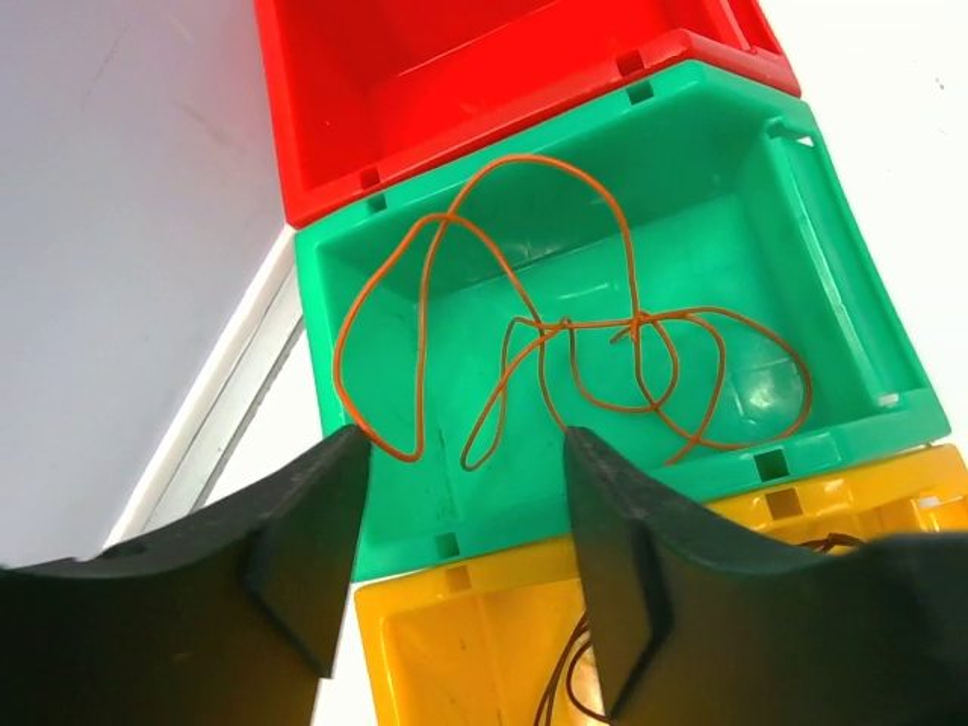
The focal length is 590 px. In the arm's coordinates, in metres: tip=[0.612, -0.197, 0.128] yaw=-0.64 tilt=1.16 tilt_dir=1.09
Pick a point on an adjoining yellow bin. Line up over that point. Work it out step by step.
Adjoining yellow bin: pixel (465, 639)
Spot straight below the gripper: (558, 464)
Error right in the image ≈ -0.031 m
Error up in the image ≈ -0.063 m
Image right, in the arm's axes = (cos(yaw), sin(yaw)) = (cos(-0.64), sin(-0.64)) = (0.802, -0.597)
Image up, in the arm's axes = (-sin(yaw), cos(yaw)) = (0.597, 0.802)
Move = error right × image right + error up × image up = -0.031 × (0.802, -0.597) + (-0.063) × (0.597, 0.802) = (-0.062, -0.032) m
Target = tip + move = (0.612, -0.197) + (-0.062, -0.032) = (0.550, -0.229) m
Length of the move = √((-0.062)² + (-0.032)²) = 0.070 m
Already lined up (within 0.02 m)? 0.070 ≥ 0.02, so no
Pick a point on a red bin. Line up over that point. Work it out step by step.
Red bin: pixel (387, 89)
Spot straight below the gripper: (558, 464)
Error right in the image ≈ -0.073 m
Error up in the image ≈ 0.184 m
Image right, in the arm's axes = (cos(yaw), sin(yaw)) = (cos(-0.64), sin(-0.64)) = (0.802, -0.597)
Image up, in the arm's axes = (-sin(yaw), cos(yaw)) = (0.597, 0.802)
Move = error right × image right + error up × image up = -0.073 × (0.802, -0.597) + 0.184 × (0.597, 0.802) = (0.051, 0.191) m
Target = tip + move = (0.612, -0.197) + (0.051, 0.191) = (0.663, -0.006) m
Length of the move = √(0.051² + 0.191²) = 0.198 m
Already lined up (within 0.02 m)? 0.198 ≥ 0.02, so no
